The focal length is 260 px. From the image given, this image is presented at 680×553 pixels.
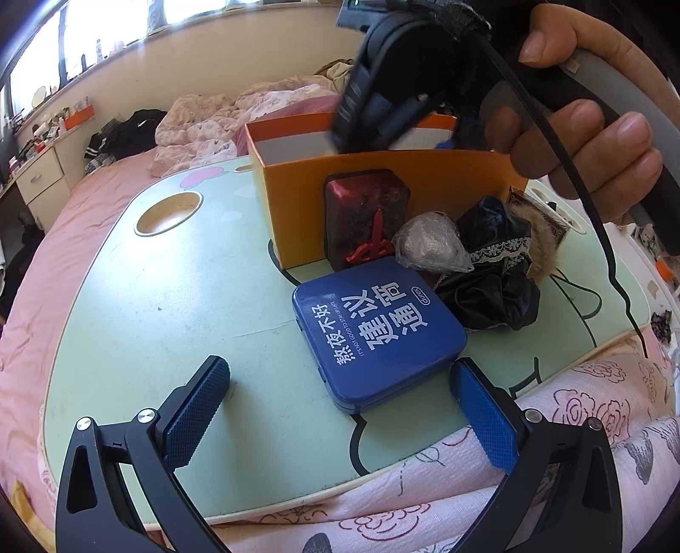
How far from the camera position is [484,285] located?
0.117m

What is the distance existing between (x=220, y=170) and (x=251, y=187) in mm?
83

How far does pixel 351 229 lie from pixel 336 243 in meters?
0.014

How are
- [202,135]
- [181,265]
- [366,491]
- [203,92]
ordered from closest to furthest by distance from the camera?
[366,491], [181,265], [202,135], [203,92]

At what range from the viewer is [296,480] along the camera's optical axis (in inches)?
3.31

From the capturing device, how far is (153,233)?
0.192m

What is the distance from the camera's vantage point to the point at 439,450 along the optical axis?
3.31 inches

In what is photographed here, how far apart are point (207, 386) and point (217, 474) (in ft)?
0.136

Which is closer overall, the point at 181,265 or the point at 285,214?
the point at 285,214

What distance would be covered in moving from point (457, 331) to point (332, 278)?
6.3 centimetres

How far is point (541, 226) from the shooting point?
0.142 m

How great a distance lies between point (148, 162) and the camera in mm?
718

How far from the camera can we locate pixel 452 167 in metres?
0.148

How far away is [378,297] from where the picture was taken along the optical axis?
119 millimetres

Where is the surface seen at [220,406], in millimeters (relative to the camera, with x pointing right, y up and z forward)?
(-54, -56, 104)

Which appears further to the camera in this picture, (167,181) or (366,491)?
(167,181)

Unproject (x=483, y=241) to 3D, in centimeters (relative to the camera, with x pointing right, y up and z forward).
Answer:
(7.8, 2.4, 12.4)
